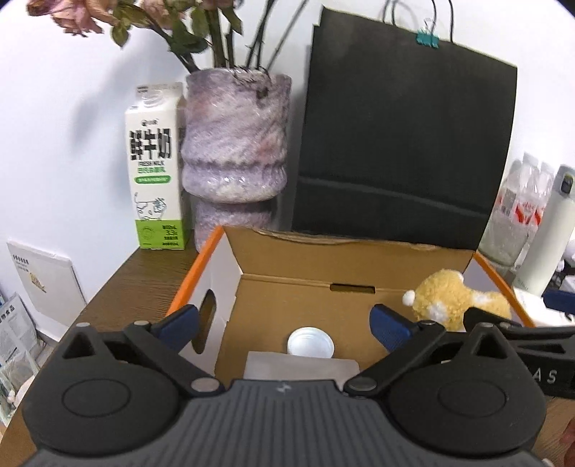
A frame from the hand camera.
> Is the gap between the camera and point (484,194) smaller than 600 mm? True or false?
True
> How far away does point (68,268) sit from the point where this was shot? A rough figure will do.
560 mm
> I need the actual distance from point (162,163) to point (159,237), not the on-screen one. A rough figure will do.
108 mm
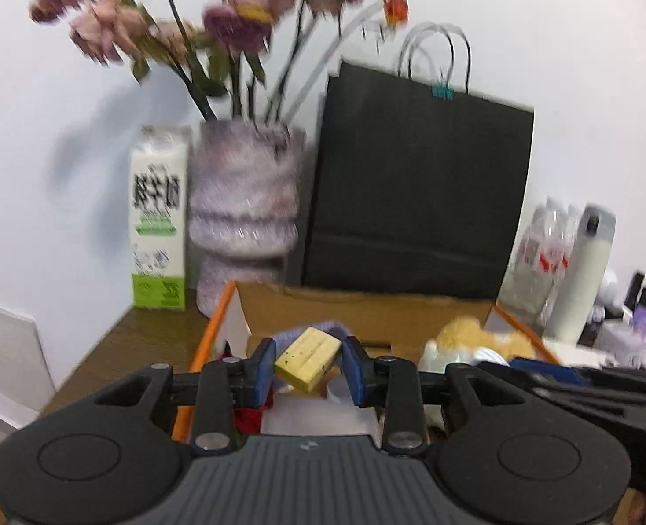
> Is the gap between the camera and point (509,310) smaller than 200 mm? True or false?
False
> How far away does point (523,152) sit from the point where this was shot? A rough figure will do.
331 mm
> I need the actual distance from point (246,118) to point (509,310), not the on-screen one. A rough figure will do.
432 mm
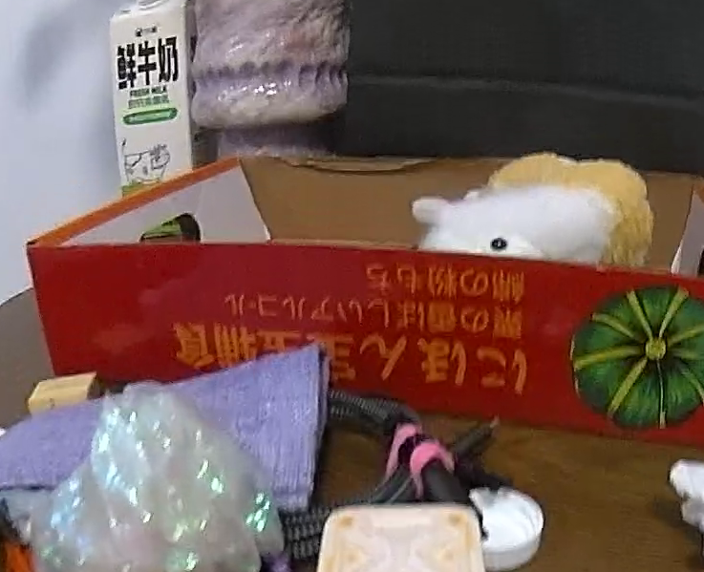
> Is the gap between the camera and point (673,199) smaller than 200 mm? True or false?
False
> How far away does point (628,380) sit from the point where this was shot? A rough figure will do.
251 mm
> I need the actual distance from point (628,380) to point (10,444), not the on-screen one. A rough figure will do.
233 mm
